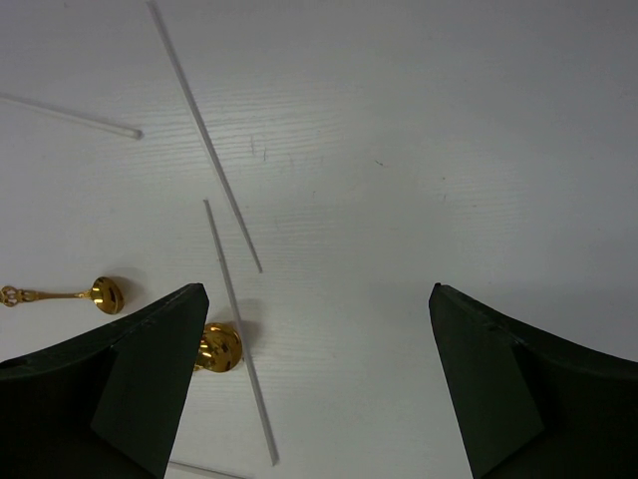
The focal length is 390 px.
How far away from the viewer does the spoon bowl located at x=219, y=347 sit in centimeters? 30.7 centimeters
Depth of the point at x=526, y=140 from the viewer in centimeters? 26.2 centimeters
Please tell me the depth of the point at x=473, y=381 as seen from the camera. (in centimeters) 10.7 centimeters
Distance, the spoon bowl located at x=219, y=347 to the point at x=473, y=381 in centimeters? 23.8 centimeters
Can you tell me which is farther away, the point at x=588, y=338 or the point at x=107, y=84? The point at x=107, y=84
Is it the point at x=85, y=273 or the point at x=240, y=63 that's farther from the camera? The point at x=85, y=273
